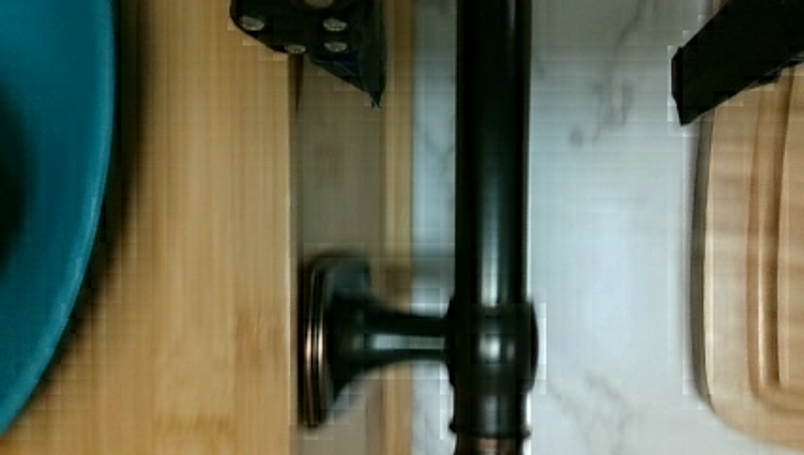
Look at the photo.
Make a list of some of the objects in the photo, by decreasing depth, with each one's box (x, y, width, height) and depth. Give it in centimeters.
1. wooden cutting board: [692, 70, 112, 379]; 21.7 cm
2. black metal bar: [449, 0, 88, 453]; 16.4 cm
3. teal bowl: [0, 0, 116, 434]; 13.9 cm

